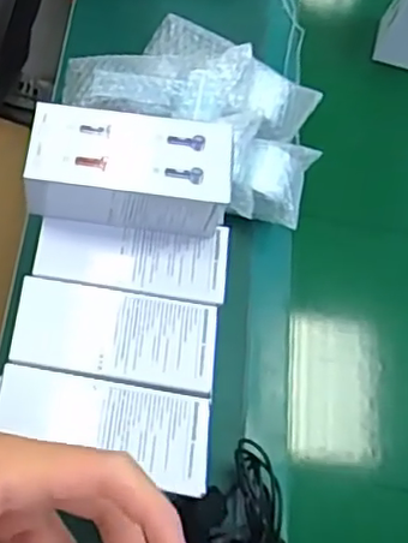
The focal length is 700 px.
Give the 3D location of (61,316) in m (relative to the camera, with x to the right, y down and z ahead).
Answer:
(-0.118, 0.037, 0.579)

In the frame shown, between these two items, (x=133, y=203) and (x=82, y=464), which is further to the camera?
(x=133, y=203)

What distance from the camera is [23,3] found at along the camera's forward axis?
1440mm

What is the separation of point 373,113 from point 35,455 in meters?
0.935

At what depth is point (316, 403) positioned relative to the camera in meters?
0.789

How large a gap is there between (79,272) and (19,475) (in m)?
0.325

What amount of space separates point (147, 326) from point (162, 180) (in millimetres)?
121

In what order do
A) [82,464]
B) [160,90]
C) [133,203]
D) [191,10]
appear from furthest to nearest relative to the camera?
[191,10] → [160,90] → [133,203] → [82,464]

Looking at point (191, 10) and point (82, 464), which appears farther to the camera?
point (191, 10)

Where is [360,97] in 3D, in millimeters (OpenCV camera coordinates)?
(235, -266, 1099)

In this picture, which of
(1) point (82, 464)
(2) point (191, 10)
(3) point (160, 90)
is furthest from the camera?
(2) point (191, 10)

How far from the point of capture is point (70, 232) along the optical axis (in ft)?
1.984

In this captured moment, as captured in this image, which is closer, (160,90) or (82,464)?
(82,464)

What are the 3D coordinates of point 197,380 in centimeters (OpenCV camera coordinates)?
(-0.7, 8.5, 57.9)

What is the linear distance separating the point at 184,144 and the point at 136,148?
40mm

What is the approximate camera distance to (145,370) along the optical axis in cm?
57.5

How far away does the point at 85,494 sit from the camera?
28.9 centimetres

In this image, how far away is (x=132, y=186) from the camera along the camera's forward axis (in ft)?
1.813

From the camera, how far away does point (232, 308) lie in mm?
754

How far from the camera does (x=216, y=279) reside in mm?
620

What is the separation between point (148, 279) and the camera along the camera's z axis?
0.608 meters

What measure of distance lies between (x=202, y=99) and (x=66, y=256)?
0.258 metres

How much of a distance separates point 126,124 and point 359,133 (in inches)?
25.47
